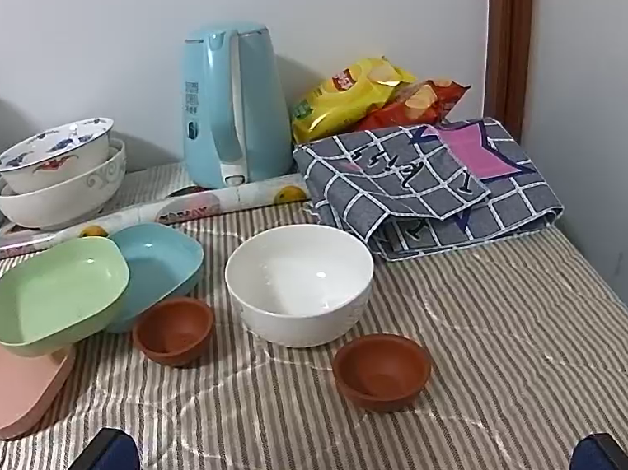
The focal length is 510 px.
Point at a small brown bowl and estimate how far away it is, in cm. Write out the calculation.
Location: (379, 373)
Edge pixels: (333, 372), (430, 372)
Size in pixels = 430 - 333 = 97 px
True size ≈ 7.2 cm
Depth = focal length * true size / size in pixels = 510 * 7.2 / 97 = 37.9 cm
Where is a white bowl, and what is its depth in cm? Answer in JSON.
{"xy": [302, 283], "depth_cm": 45.4}
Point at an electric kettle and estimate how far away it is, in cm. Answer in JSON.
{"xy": [237, 120], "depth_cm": 53.8}
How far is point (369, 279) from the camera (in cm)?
39.8
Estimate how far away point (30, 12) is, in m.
0.527
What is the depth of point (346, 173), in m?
0.527
